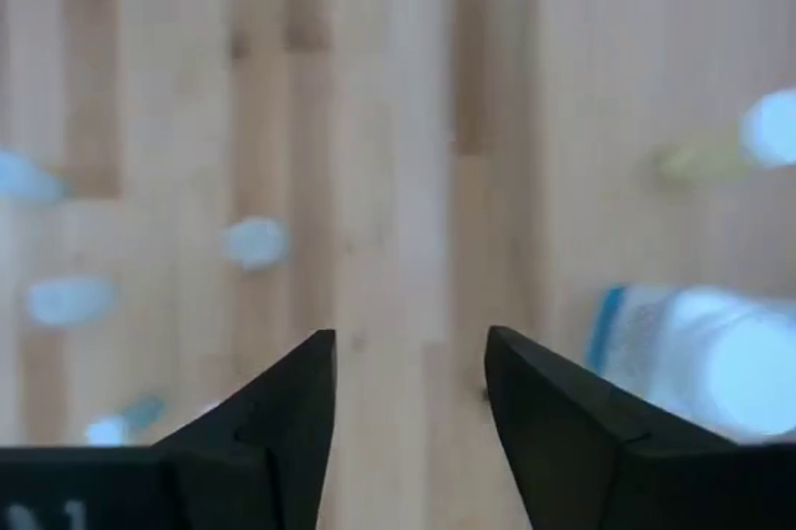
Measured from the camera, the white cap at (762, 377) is 15.2cm away.
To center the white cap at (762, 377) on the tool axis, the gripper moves 11.7cm right and 3.1cm down.
